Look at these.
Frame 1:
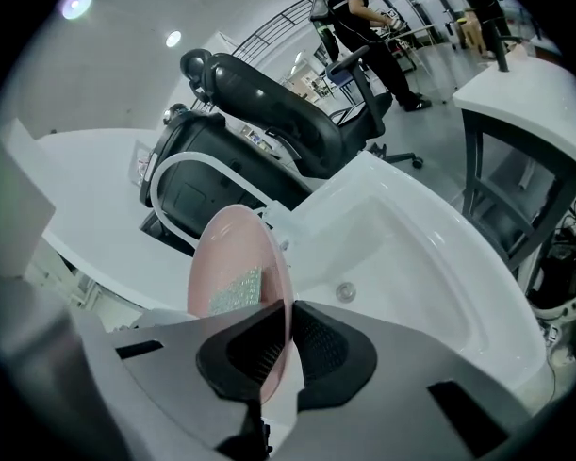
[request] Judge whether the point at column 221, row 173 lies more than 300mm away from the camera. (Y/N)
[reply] Y
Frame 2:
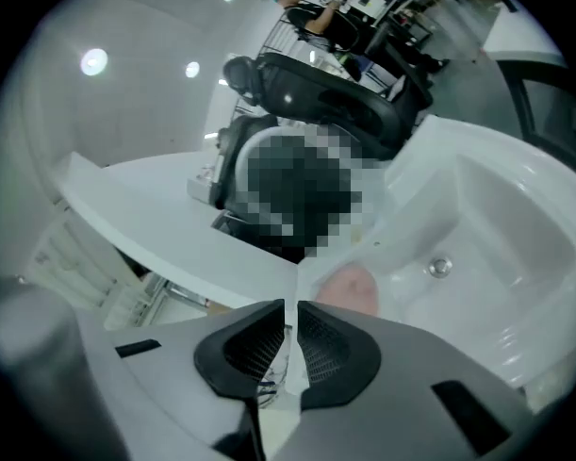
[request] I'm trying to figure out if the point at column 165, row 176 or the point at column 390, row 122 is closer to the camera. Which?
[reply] the point at column 390, row 122
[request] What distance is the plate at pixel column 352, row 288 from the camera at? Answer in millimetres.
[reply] 385mm
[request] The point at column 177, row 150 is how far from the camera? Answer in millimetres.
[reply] 3674mm
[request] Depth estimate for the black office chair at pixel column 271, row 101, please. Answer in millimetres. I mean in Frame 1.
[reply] 422mm
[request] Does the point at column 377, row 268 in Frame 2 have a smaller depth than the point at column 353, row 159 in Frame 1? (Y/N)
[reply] N
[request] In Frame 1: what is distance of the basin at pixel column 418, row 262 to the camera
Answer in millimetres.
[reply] 221mm
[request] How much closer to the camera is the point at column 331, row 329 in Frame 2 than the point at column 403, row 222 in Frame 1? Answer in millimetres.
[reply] 131mm
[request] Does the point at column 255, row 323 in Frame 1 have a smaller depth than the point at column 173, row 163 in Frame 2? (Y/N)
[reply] Y
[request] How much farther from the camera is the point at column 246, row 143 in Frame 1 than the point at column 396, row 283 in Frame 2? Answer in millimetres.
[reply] 249mm
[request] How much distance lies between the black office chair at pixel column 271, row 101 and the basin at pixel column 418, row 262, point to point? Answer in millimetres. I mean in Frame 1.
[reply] 665mm
